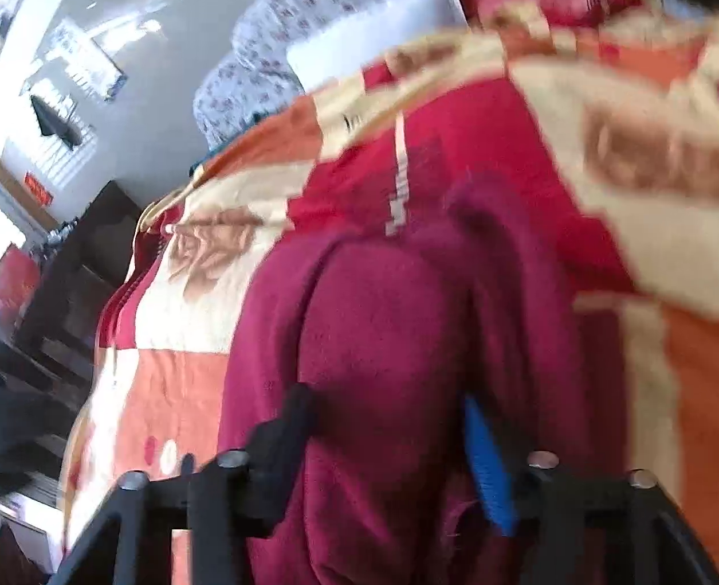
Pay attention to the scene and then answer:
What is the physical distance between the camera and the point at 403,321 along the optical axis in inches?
4.47

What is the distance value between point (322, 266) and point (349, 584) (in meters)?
0.117

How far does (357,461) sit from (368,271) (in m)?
0.066

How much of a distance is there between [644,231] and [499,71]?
23.7cm

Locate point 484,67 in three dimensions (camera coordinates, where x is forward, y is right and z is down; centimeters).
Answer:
(29.4, 12.5, -23.4)

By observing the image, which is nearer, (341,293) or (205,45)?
(341,293)

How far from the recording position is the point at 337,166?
0.392 m

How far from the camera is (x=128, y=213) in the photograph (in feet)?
5.171

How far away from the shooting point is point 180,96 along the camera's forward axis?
3.648 ft

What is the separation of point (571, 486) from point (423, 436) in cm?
5.0

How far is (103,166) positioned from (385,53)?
5.737 ft

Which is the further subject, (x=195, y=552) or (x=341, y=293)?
(x=341, y=293)

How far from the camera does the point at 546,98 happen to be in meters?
0.239

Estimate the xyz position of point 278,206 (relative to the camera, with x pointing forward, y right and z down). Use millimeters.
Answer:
(367, -88, -93)

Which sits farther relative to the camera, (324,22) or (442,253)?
(324,22)

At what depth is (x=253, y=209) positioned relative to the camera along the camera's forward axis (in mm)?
387

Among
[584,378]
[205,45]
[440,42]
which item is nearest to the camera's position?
[584,378]

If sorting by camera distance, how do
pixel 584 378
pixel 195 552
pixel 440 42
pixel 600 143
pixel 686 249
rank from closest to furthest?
pixel 195 552, pixel 584 378, pixel 686 249, pixel 600 143, pixel 440 42

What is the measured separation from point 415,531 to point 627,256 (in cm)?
15.4

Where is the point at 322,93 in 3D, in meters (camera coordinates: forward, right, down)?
(0.432, -0.055, -0.276)

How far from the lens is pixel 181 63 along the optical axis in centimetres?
100.0

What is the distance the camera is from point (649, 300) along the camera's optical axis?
124mm

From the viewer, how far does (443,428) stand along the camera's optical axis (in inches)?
3.99
